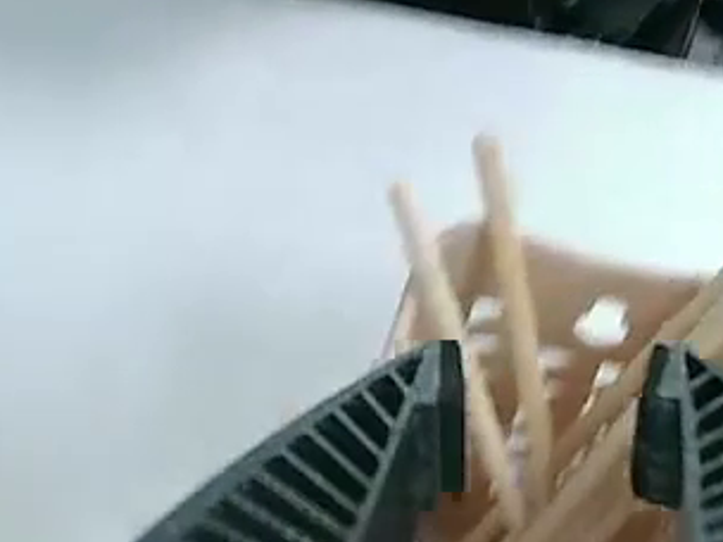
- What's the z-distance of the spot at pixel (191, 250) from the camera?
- Maybe 41.8 cm.
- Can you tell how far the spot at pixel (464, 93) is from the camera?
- It's about 47.5 cm away.
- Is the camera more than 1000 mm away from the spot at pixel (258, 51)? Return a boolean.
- false
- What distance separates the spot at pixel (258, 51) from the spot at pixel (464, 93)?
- 9.4 cm or so.
